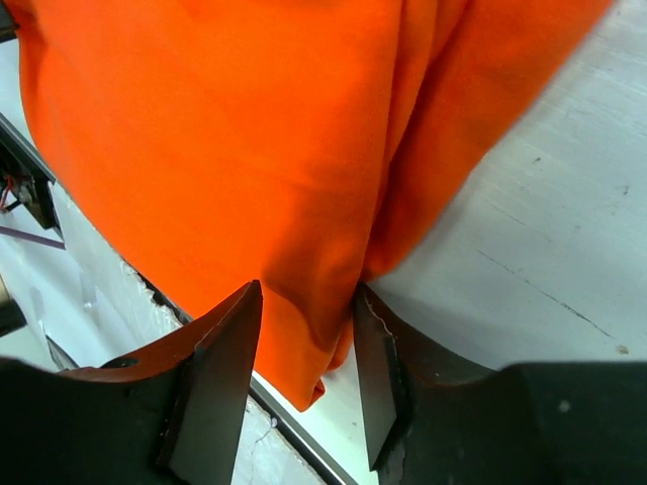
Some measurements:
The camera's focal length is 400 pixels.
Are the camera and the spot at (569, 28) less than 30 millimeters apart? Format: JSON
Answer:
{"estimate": false}
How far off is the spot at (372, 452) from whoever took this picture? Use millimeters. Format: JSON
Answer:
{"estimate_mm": 103}
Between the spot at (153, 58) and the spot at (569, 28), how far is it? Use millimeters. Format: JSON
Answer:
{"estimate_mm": 129}
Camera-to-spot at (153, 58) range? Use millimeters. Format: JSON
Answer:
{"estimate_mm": 141}
